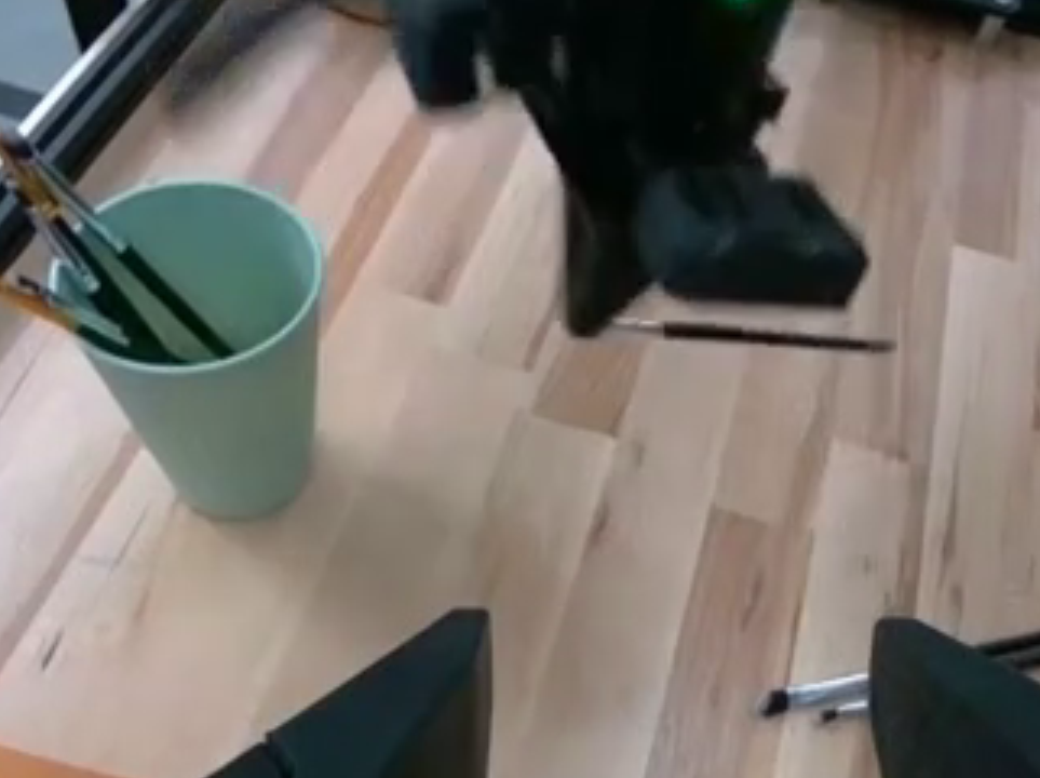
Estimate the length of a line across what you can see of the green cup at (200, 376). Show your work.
True size ≈ 11.4 cm
Edges: (196, 506), (206, 182)
Apparent size = √((206 − 196)² + (506 − 182)²) = 324 px
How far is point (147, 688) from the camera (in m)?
0.36
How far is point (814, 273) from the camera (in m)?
0.27
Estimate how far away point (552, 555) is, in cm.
40.7
